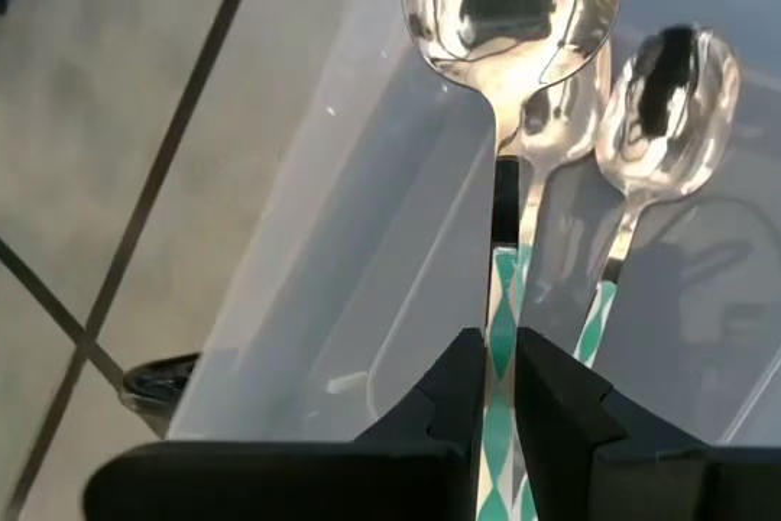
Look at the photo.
Facing the camera, which way do I nudge the shiny spoon near (x=508, y=36) so it gets nearer the like spoon near (x=666, y=91), my right or left?
[A] left
[B] right
Answer: A
Which edge of the image, left or right, should be trimmed inward to remove the shiny spoon near (x=508, y=36) while keeping the like spoon near (x=666, y=91)?
[A] left
[B] right
Answer: A
